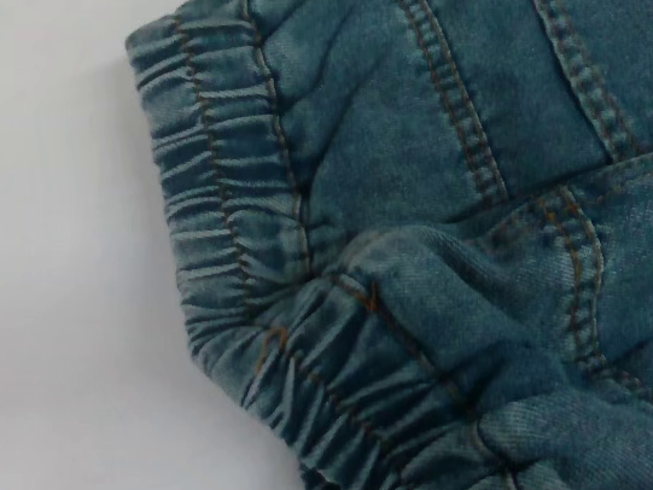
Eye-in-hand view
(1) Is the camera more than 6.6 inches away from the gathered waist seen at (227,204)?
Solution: yes
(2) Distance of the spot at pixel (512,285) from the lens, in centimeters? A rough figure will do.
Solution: 21 centimeters
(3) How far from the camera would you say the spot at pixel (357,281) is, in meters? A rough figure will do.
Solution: 0.21 meters
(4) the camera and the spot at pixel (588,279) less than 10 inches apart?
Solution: yes
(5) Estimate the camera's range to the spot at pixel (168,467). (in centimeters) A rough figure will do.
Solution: 23 centimeters
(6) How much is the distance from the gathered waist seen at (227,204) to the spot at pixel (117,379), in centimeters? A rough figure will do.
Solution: 7 centimeters
